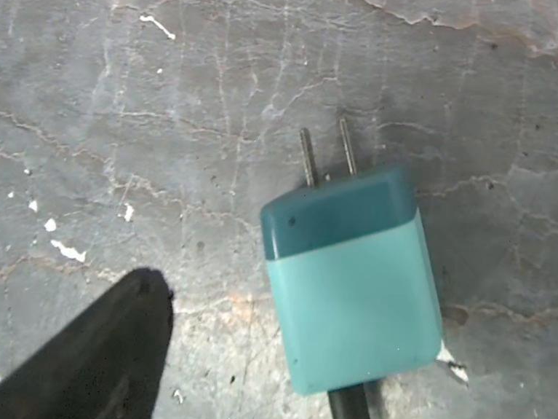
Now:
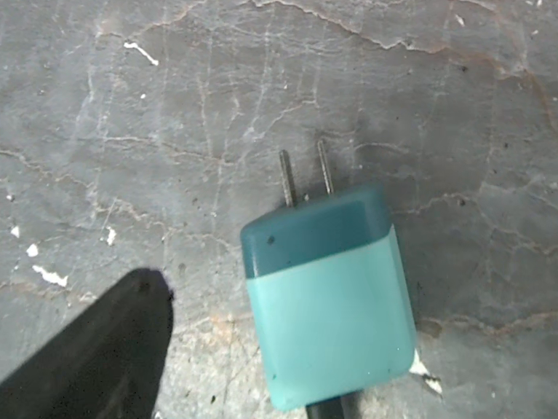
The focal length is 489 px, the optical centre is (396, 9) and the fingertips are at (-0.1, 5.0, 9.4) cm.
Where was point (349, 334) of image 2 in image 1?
[371, 319]
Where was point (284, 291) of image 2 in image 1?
[305, 274]
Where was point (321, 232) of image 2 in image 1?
[344, 213]
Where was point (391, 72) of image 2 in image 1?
[415, 49]
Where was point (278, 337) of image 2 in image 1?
[298, 320]
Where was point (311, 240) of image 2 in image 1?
[333, 222]
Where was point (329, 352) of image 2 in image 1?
[350, 337]
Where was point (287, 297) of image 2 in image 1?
[307, 280]
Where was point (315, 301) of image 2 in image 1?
[336, 284]
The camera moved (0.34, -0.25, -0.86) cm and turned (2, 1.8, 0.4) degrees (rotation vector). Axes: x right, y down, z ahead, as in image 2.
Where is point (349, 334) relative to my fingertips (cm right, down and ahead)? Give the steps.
In image 1: (371, 319)
Lens distortion: small, but non-square pixels can throw off triangulation
Depth by eye ≈ 13.1 cm
Right of the camera ≈ -1.3 cm
Down from the camera ≈ 8.2 cm
Offset = (right, down, depth) − fingertips = (-1.3, 8.2, 13.1) − (-0.1, 5.0, 9.4) = (-1.2, 3.2, 3.7) cm
Between the fingers? no
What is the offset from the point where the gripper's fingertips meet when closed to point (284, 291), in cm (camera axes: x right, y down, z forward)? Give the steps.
In image 1: (305, 274)
Lens distortion: small
With the camera's turn undone = (305, 274) rotated by (-2, -1.8, -0.4) degrees = (289, 299)
Parallax in y = 299 − 291 = 8 px, too small to triangulate
Depth by eye ≈ 13.4 cm
Right of the camera ≈ -3.0 cm
Down from the camera ≈ 7.2 cm
Offset = (right, down, depth) − fingertips = (-3.0, 7.2, 13.4) − (-0.1, 5.0, 9.4) = (-2.9, 2.2, 4.0) cm
Between the fingers? no
